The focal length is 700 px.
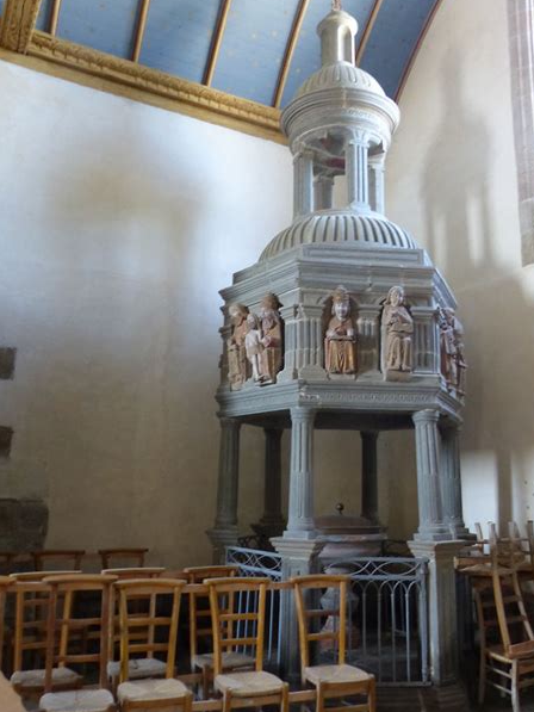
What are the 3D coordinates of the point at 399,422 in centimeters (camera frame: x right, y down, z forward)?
(122, 61, 644)

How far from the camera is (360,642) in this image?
5740 millimetres

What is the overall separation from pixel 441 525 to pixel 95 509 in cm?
320

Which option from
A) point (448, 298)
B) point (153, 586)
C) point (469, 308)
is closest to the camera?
point (153, 586)

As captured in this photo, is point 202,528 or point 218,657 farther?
point 202,528

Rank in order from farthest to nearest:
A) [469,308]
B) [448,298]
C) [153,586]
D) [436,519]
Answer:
[469,308], [448,298], [436,519], [153,586]

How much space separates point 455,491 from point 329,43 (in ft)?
14.3

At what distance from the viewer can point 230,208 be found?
776 centimetres

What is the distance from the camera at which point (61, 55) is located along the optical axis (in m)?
7.03

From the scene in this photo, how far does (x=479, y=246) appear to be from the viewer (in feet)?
23.8

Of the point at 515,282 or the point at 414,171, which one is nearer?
the point at 515,282

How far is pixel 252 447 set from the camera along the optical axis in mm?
7419

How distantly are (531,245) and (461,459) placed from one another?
2.22 m

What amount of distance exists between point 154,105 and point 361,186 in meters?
2.74

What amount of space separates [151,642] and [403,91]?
724 cm

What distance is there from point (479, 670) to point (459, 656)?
274 millimetres

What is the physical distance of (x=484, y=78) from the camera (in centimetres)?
753

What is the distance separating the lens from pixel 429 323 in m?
5.39

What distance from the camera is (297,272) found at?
5289 millimetres

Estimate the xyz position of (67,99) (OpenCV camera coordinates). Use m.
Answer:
(-2.02, -2.59, 7.04)

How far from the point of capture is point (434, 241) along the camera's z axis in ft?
25.8

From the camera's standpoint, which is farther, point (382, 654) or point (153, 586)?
point (382, 654)

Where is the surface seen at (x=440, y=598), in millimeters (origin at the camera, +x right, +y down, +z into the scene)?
(1189, 1659, 4827)
